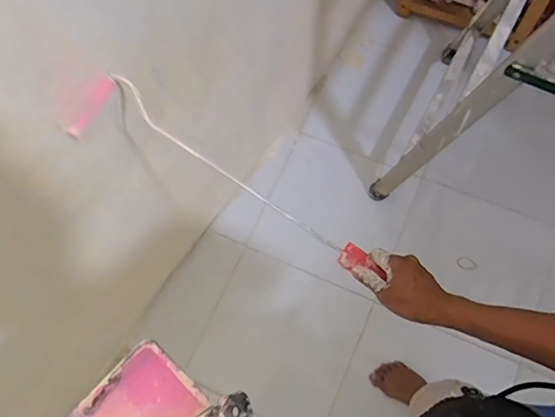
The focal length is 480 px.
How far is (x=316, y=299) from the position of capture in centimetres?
139.2

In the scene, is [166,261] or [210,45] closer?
[210,45]

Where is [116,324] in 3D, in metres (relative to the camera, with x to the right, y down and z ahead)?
(-0.389, 0.279, 1.150)

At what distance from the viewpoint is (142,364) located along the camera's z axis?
50.7 cm

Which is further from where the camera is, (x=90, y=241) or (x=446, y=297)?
(x=90, y=241)

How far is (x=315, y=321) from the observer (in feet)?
4.52

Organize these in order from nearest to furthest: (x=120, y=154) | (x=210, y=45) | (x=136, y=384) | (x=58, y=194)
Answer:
(x=136, y=384) < (x=58, y=194) < (x=120, y=154) < (x=210, y=45)

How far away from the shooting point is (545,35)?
2.222 feet

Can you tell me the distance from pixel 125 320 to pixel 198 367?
9.76 inches

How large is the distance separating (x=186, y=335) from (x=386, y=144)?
83.8cm

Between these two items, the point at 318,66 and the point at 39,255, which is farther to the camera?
the point at 318,66

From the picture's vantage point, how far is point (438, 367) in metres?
1.28

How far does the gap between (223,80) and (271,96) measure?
279mm

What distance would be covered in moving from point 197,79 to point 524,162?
1.18m

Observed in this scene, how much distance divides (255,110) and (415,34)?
724 millimetres

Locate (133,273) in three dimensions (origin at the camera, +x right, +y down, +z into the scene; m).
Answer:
(-0.347, 0.156, 1.149)

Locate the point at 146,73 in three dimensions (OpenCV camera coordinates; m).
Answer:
(-0.224, -0.232, 0.818)

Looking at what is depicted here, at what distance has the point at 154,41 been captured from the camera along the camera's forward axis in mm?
801

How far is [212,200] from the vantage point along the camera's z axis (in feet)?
4.67

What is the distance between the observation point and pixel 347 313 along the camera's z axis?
137.2 centimetres

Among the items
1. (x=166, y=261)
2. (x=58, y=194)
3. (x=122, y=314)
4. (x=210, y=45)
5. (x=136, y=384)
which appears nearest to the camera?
(x=136, y=384)

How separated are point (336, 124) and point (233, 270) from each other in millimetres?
579

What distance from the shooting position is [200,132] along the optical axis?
3.546 feet
